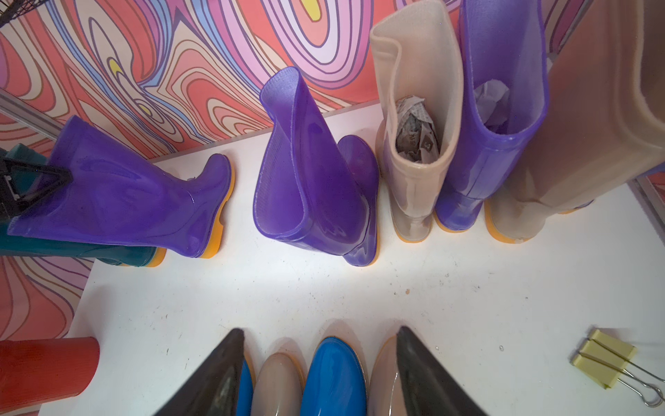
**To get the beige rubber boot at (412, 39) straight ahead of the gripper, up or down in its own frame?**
In the gripper frame, the vertical direction toward the beige rubber boot at (412, 39) is up.

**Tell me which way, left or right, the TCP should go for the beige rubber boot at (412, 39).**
Relative to my fingers, the beige rubber boot at (412, 39) is on my right.

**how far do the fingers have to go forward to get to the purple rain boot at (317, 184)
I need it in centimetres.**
The forward distance from the fingertips along the approach axis to the purple rain boot at (317, 184) is 11.8 centimetres.

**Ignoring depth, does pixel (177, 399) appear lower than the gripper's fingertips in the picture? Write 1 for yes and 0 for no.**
1.

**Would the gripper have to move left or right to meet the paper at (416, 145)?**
To reach the paper at (416, 145), the hand has to go right.

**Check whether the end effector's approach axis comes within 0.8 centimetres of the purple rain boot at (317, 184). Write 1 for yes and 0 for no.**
0

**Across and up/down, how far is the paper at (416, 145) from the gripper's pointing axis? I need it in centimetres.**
The alignment correction needed for the paper at (416, 145) in the gripper's own frame is 10.2 centimetres right and 3.1 centimetres up.

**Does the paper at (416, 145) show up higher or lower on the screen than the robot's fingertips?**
The paper at (416, 145) is higher in the frame.

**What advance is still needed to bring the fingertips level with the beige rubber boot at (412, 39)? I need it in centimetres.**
In the gripper's forward direction, the gap from the tips to the beige rubber boot at (412, 39) measures 19.7 centimetres.

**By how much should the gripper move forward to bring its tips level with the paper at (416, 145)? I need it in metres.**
The forward distance from the fingertips along the approach axis to the paper at (416, 145) is 0.194 metres.

